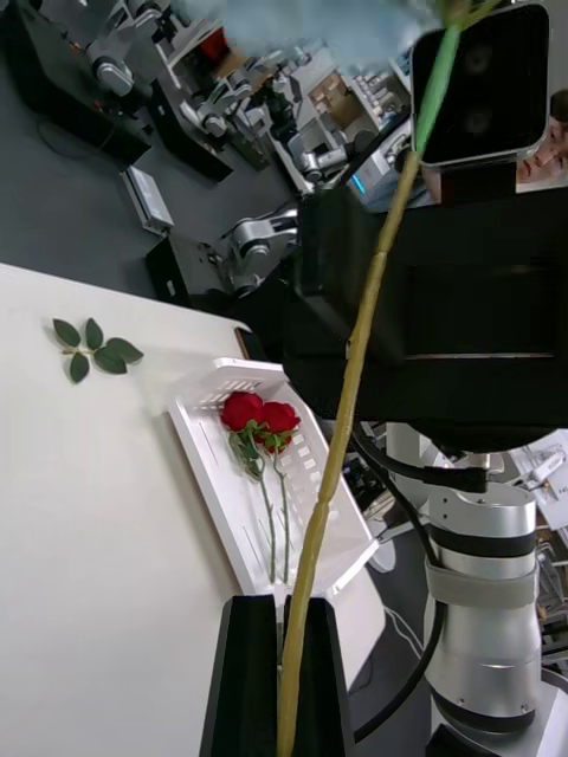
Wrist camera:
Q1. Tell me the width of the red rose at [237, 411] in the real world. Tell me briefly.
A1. Looks like 6.8 cm.

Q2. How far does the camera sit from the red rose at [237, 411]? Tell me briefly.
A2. 78.2 cm from the camera.

